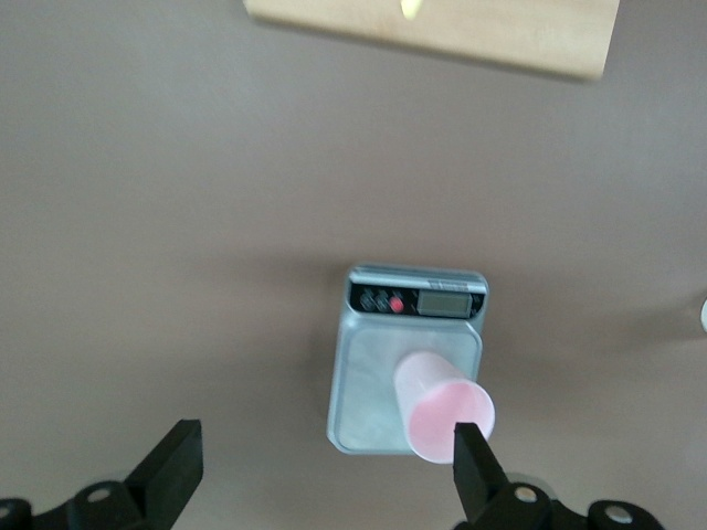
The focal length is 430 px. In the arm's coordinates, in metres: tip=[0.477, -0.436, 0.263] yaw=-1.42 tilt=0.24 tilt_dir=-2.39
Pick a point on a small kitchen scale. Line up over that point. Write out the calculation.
Small kitchen scale: at (401, 311)
Spot straight below the gripper: (308, 257)
Error right in the picture ~ 0.089 m
Error up in the picture ~ -0.057 m
Picture right, in the arm's axes = (cos(yaw), sin(yaw)) = (cos(-1.42), sin(-1.42)) = (0.150, -0.989)
Picture up, in the arm's axes = (-sin(yaw), cos(yaw)) = (0.989, 0.150)
Move = error right * picture right + error up * picture up = 0.089 * (0.150, -0.989) + (-0.057) * (0.989, 0.150) = (-0.043, -0.097) m
New position = tip + move = (0.477, -0.436) + (-0.043, -0.097) = (0.434, -0.533) m
Length of the move = sqrt((-0.043)**2 + (-0.097)**2) = 0.106 m
Lined up before the move (within 0.02 m)? 0.106 >= 0.02, so no
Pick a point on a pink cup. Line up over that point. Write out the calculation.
Pink cup: at (457, 402)
Spot straight below the gripper: (308, 257)
Error right in the picture ~ 0.112 m
Error up in the picture ~ -0.098 m
Picture right, in the arm's axes = (cos(yaw), sin(yaw)) = (cos(-1.42), sin(-1.42)) = (0.150, -0.989)
Picture up, in the arm's axes = (-sin(yaw), cos(yaw)) = (0.989, 0.150)
Move = error right * picture right + error up * picture up = 0.112 * (0.150, -0.989) + (-0.098) * (0.989, 0.150) = (-0.080, -0.125) m
New position = tip + move = (0.477, -0.436) + (-0.080, -0.125) = (0.397, -0.561) m
Length of the move = sqrt((-0.080)**2 + (-0.125)**2) = 0.148 m
Lined up before the move (within 0.02 m)? 0.148 >= 0.02, so no
